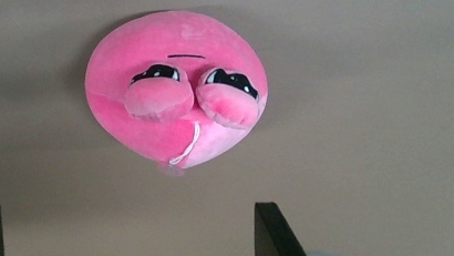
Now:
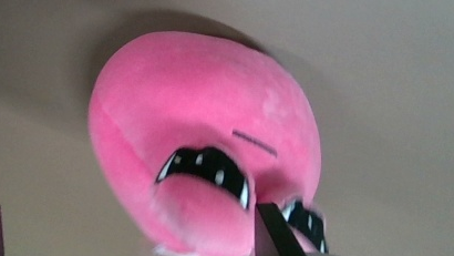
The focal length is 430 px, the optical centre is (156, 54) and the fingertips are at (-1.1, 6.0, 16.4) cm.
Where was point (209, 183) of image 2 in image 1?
[150, 78]
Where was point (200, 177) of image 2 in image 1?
[144, 78]
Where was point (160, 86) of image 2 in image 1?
[113, 57]
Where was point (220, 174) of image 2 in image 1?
[157, 72]
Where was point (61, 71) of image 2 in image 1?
[66, 98]
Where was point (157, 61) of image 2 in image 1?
[109, 45]
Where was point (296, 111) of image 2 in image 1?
[210, 30]
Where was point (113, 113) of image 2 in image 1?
[96, 90]
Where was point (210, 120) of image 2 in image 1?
[150, 57]
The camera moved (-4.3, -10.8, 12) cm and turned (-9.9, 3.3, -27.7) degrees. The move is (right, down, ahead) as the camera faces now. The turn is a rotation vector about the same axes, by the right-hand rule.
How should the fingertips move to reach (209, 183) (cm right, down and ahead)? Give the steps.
In image 1: (150, 78)
Lens distortion: small
Corrected for the turn = (150, 78) rotated by (9.9, -3.3, 27.7) degrees = (133, -5)
Parallax in y = -5 - 183 = -188 px
Pixels from centre = -5 - 54 = -59 px
Depth = (focal length * move down - pixels from centre * move ahead) / parallax = (430 * (-10.8) - (-59) * 12) / (-188) = (-4644 - (-708)) / (-188) = -3936 / (-188) = 20.9 cm
Right of the camera = (x - centre x) * depth / focal length = (209 - 156) * 20.9 / 430 = 2.6 cm
Down from the camera = (y - centre y) * depth / focal length = (183 - 54) * 20.9 / 430 = 6.3 cm
Offset = (right, down, depth) - fingertips = (2.6, 6.3, 20.9) - (-1.1, 6.0, 16.4) = (3.7, 0.3, 4.5) cm
If I closed now, would that point be between the fingertips? no
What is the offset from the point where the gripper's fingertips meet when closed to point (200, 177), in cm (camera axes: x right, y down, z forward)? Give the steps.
In image 1: (144, 78)
Lens distortion: small
Corrected for the turn = (144, 78) rotated by (9.9, -3.3, 27.7) degrees = (128, -8)
Parallax in y = -8 - 177 = -185 px
Pixels from centre = -8 - 54 = -62 px
Depth = (focal length * move down - pixels from centre * move ahead) / parallax = (430 * (-10.8) - (-62) * 12) / (-185) = (-4644 - (-744)) / (-185) = -3900 / (-185) = 21.1 cm
Right of the camera = (x - centre x) * depth / focal length = (200 - 156) * 21.1 / 430 = 2.2 cm
Down from the camera = (y - centre y) * depth / focal length = (177 - 54) * 21.1 / 430 = 6.0 cm
Offset = (right, down, depth) - fingertips = (2.2, 6.0, 21.1) - (-1.1, 6.0, 16.4) = (3.3, 0.0, 4.7) cm
If I closed now, would that point be between the fingertips? no
